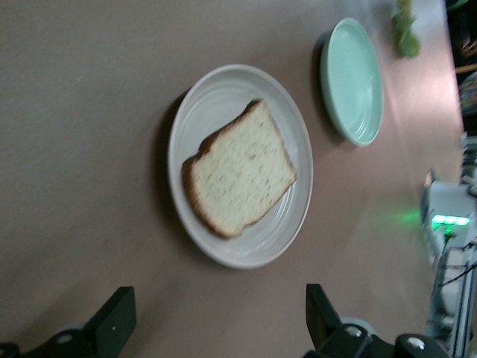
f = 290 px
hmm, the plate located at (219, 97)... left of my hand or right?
left
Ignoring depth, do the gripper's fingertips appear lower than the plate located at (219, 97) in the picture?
yes
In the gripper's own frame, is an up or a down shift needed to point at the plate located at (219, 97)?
up
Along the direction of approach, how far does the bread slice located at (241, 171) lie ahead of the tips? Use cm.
~12.9 cm
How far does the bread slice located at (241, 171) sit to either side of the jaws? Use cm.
right: 1.0 cm
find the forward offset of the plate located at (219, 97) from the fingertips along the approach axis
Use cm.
~13.9 cm
